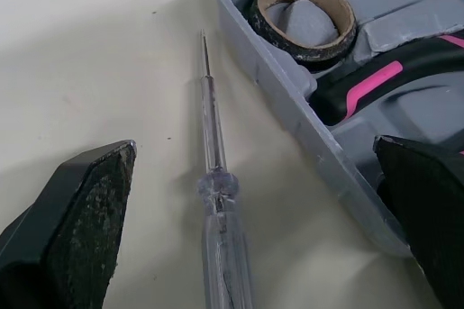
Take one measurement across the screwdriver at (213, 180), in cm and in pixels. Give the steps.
Real size ≈ 1.2 cm
Edges: (198, 182), (237, 179)
Size in pixels = √((237 − 198)² + (182 − 179)²) = 39 px
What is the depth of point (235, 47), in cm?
13.1
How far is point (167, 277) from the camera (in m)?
0.10
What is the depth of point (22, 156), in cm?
11.2
